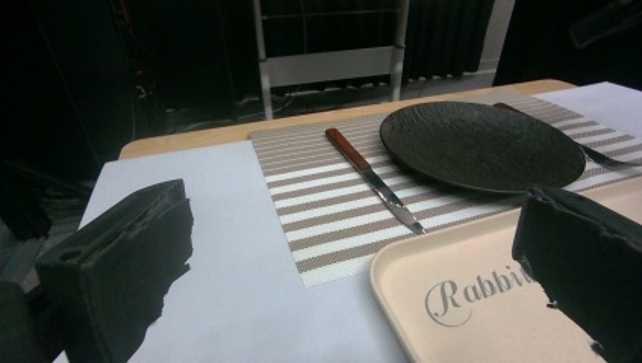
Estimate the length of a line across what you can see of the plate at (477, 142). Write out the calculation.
Real span ≈ 20.3 cm
Edge pixels: (382, 141), (583, 152)
Span in the image = sqrt((583 - 382)^2 + (152 - 141)^2) = 201 px
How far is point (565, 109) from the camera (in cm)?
48.0
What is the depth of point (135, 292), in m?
0.07
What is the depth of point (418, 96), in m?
2.23
